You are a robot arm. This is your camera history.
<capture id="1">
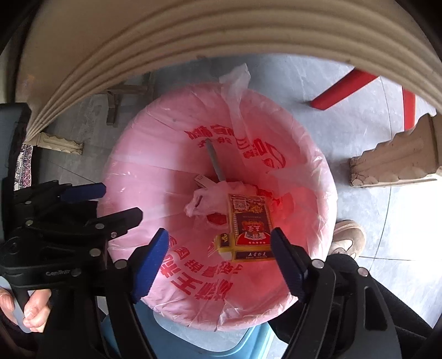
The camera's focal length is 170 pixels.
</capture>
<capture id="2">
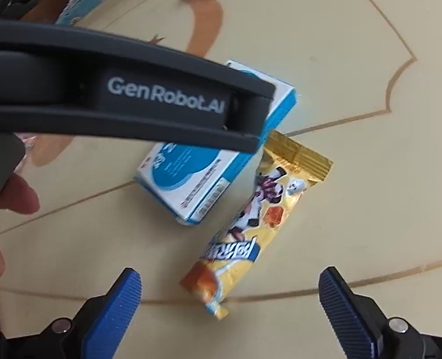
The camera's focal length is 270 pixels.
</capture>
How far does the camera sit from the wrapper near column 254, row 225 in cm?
13.8 cm.
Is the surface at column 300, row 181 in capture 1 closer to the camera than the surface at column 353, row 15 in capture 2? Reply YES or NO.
YES.
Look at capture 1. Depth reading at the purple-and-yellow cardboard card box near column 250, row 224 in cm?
21.5 cm.
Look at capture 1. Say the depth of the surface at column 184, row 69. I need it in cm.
48.5 cm.
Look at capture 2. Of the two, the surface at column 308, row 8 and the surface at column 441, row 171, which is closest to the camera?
The surface at column 441, row 171.
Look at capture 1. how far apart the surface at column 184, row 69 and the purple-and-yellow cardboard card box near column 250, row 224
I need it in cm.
55.6 cm.
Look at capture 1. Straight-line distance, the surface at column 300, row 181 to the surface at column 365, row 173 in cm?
24.4 cm.
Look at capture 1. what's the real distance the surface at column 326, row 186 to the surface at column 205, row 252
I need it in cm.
22.6 cm.
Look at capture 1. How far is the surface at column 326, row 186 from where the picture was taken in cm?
10.7 cm.
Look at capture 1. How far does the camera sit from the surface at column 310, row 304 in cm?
5.0 cm.
